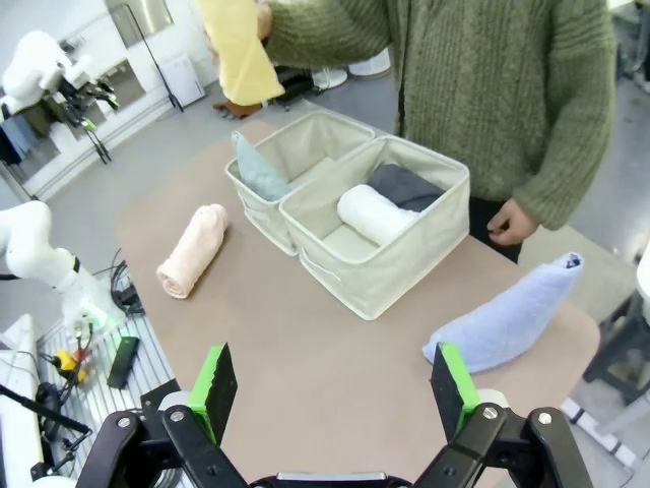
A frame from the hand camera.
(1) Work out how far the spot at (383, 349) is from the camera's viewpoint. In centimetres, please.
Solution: The spot at (383, 349) sits about 57 cm away.
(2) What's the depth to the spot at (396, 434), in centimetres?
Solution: Depth: 48 cm.
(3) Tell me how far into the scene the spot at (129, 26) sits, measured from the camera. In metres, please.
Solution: About 3.21 m.
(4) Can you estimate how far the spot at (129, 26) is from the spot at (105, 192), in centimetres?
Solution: It's about 198 cm.
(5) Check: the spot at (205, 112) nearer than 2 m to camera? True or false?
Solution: False
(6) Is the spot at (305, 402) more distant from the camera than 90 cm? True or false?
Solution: False
